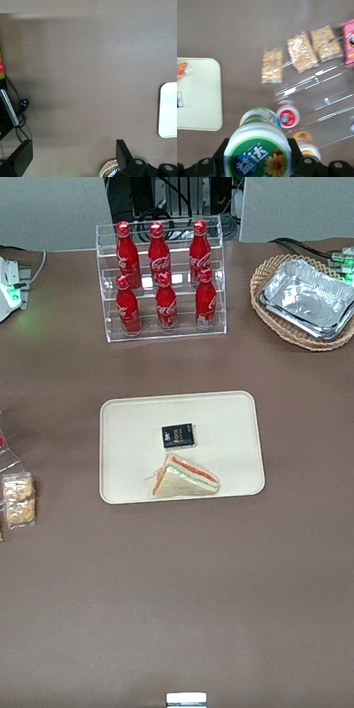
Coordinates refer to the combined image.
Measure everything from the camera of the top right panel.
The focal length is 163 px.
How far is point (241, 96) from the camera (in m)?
0.58
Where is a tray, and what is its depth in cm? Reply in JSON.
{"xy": [198, 105], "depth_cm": 59.9}
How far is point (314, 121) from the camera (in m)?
0.58
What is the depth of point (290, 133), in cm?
59.6
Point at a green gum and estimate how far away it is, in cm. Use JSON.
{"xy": [257, 158], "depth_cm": 12.3}
